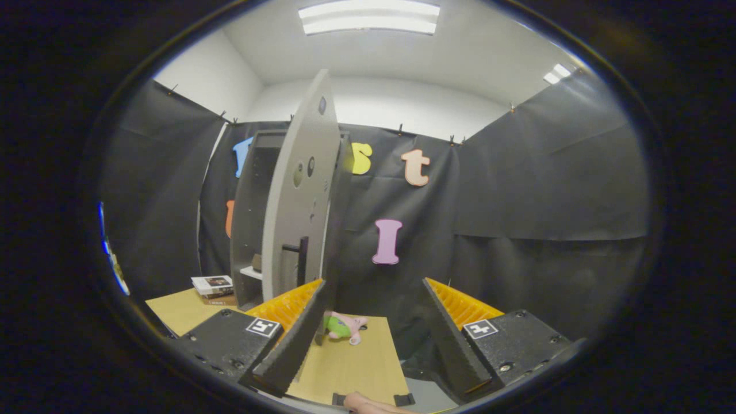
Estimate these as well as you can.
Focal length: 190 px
### Less than 100 centimeters between the lens and the shelf at (251, 272)? Return JSON.
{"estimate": true}

### I want to know how far the grey shoe cabinet at (251, 230) is from the camera. Give it in centimeters. Return JSON.
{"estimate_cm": 68.0}

### Identify the one closer to the camera: point (400, 220) or point (505, 255). Return JSON.
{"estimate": "point (505, 255)"}

### Point (445, 148) is how far from the camera? Give it in centimeters. Return JSON.
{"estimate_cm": 120.0}

